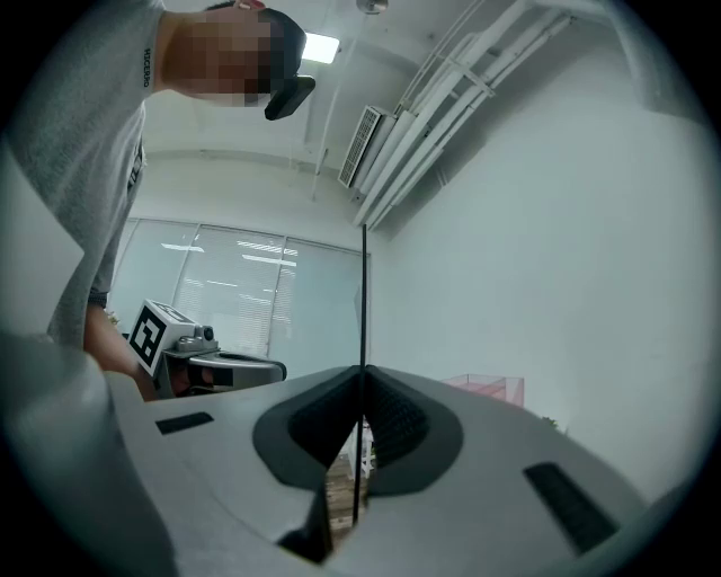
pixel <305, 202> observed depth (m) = 1.95
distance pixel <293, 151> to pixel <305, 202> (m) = 0.65
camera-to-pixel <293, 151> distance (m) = 1.66
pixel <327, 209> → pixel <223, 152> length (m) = 1.74
